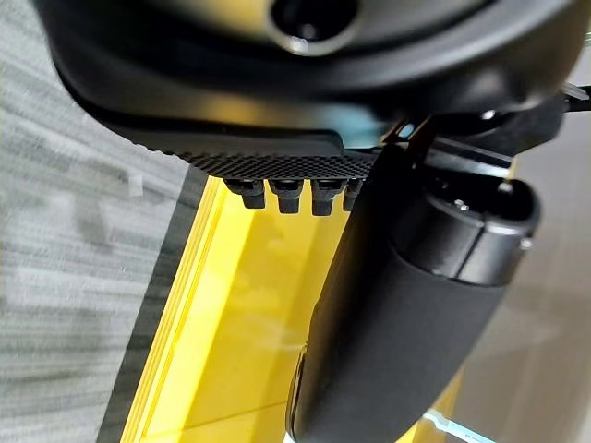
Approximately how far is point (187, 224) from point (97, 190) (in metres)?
0.200

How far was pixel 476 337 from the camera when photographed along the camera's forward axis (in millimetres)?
65

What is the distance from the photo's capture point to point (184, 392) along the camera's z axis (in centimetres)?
54.0

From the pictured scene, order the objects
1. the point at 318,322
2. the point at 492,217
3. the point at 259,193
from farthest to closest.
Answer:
the point at 259,193 > the point at 318,322 > the point at 492,217

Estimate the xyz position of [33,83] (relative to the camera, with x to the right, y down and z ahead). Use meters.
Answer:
(-0.454, -0.250, 0.452)

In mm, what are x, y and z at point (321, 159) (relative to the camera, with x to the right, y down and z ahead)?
(4, -23, 85)

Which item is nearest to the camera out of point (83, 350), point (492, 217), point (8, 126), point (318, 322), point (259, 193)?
point (492, 217)

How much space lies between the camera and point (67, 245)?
529 millimetres

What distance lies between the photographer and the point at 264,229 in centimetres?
62.2

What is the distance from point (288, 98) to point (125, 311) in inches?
28.93

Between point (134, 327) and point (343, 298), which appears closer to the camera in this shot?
point (343, 298)

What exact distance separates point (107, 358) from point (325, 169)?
29.48 inches

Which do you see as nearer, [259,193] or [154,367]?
[259,193]

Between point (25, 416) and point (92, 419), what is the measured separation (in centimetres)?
13.1

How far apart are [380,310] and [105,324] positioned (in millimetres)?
728

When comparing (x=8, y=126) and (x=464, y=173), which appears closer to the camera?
(x=464, y=173)

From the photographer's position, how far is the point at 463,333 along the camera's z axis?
6.3 cm

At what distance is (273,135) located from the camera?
61mm

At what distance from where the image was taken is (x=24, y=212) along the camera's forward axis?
0.475 meters

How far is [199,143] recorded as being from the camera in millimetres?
65

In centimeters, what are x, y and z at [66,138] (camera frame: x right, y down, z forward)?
(-43.4, -17.2, 50.0)

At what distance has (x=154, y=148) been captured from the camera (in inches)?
2.66

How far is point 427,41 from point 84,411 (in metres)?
0.856
